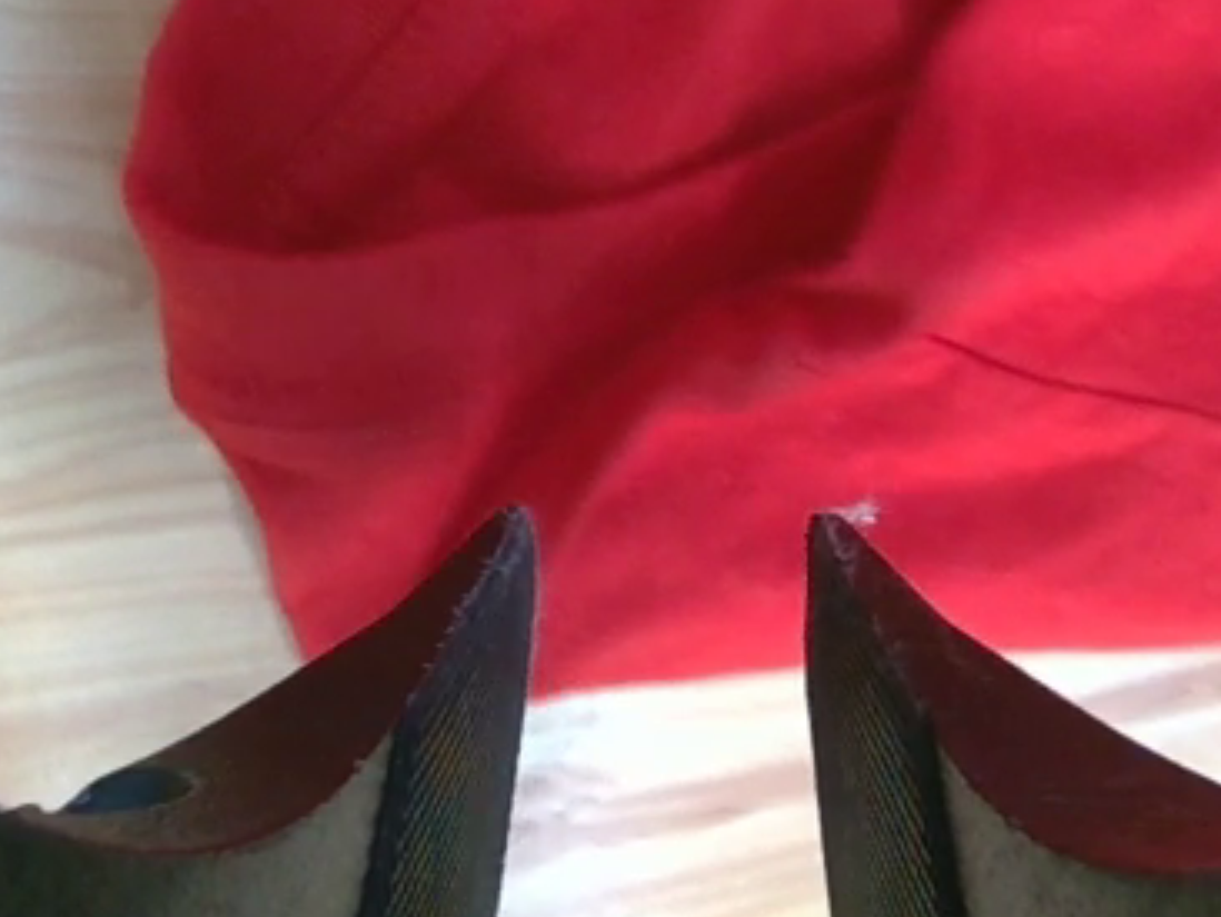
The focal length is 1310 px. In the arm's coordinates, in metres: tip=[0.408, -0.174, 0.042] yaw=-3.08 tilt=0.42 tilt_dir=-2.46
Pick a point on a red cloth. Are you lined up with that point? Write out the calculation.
Red cloth: pixel (1102, 111)
Going straight down, the gripper lands at: (608, 435)
Error right in the picture ≈ 0.062 m
Error up in the picture ≈ 0.036 m
Picture right, in the arm's axes = (cos(yaw), sin(yaw)) = (cos(-3.08), sin(-3.08)) = (-0.998, -0.062)
Picture up, in the arm's axes = (-sin(yaw), cos(yaw)) = (0.062, -0.998)
Move = error right × picture right + error up × picture up = 0.062 × (-0.998, -0.062) + 0.036 × (0.062, -0.998) = (-0.060, -0.040) m
New position = tip + move = (0.408, -0.174) + (-0.060, -0.040) = (0.348, -0.214) m
Length of the move = √((-0.060)² + (-0.040)²) = 0.072 m
Lined up (within 0.02 m)? 0.072 ≥ 0.02, so no
